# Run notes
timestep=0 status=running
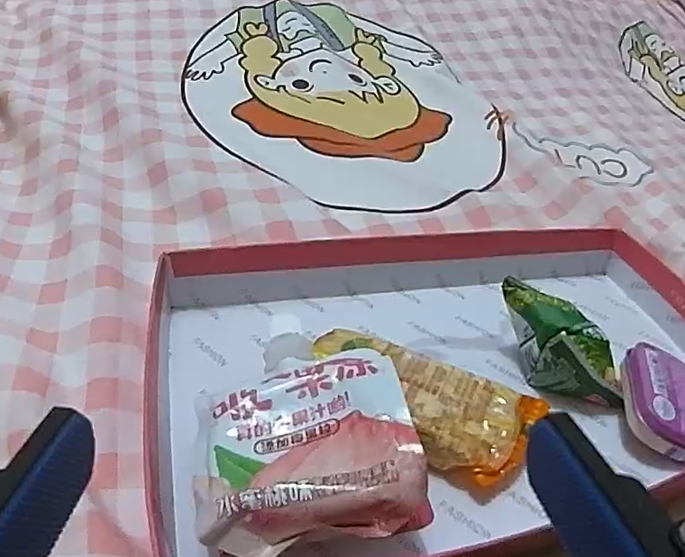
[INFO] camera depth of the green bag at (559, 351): 22.7 cm
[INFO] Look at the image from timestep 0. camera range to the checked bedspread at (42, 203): 31.6 cm
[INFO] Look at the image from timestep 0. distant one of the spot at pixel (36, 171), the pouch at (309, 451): The spot at pixel (36, 171)
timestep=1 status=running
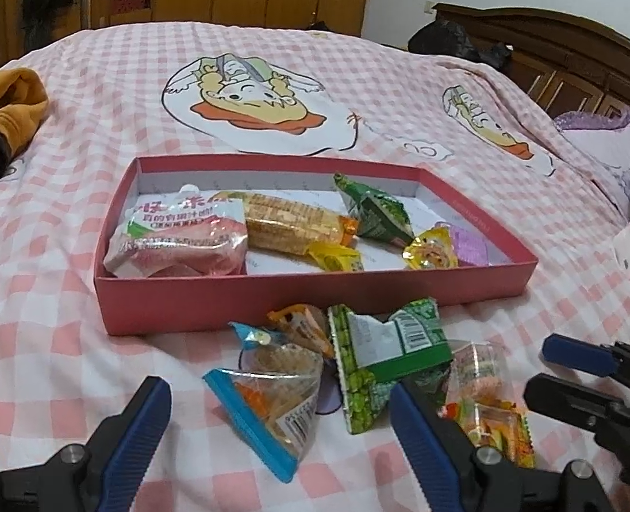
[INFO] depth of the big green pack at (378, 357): 14.3 cm
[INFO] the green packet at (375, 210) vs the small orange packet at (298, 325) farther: The green packet
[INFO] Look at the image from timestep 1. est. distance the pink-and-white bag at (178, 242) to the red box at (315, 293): 6.8 cm
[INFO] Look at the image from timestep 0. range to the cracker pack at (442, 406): 20.5 cm
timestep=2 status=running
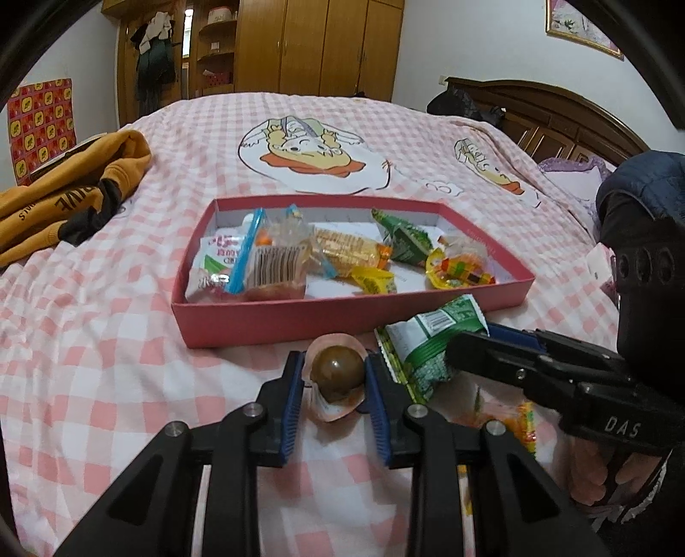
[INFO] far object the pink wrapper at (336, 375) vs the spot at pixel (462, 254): The spot at pixel (462, 254)
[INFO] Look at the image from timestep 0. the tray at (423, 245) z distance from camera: 29.9 cm
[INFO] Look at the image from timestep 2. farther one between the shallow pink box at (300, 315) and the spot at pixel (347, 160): The spot at pixel (347, 160)
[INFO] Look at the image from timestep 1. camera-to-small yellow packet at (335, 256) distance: 20.4 cm
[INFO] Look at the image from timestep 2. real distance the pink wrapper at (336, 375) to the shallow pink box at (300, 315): 4.0 cm
